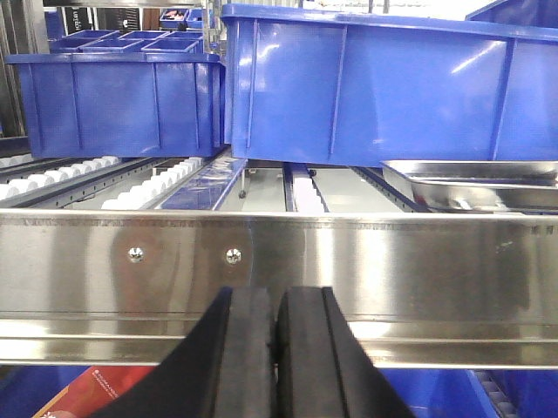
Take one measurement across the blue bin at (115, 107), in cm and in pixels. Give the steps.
Physical span ≈ 17.6 cm
Endpoints: (115, 54), (116, 155)
Span in the image = √((116 - 115)² + (155 - 54)²) = 101 px
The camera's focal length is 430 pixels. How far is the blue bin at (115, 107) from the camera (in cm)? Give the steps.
Distance = focal length · physical span / span in the image = 430 · 17.6 / 101 = 74.9 cm
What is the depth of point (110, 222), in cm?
25.1
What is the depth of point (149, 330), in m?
0.266
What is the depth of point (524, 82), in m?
0.504
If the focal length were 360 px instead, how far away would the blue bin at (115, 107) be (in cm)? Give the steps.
Distance = focal length · physical span / span in the image = 360 · 17.6 / 101 = 62.7 cm
